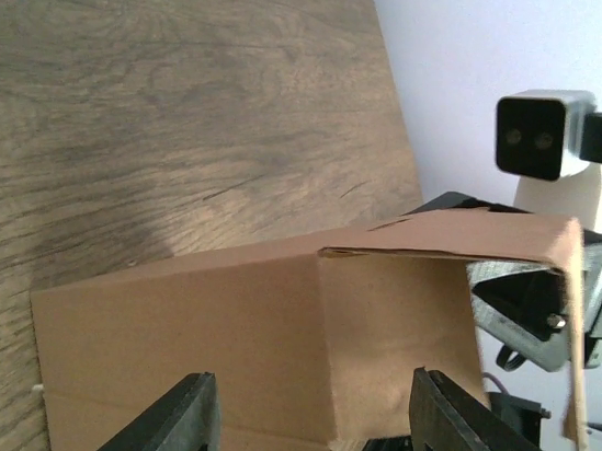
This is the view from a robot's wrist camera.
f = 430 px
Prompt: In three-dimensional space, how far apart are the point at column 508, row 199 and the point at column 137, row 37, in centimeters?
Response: Close to 56.6 centimeters.

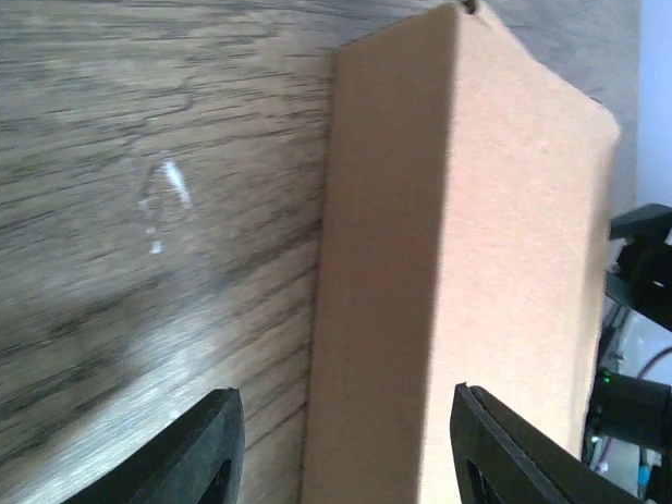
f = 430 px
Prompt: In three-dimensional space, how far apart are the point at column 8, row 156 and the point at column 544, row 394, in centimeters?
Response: Close to 18.5 centimeters.

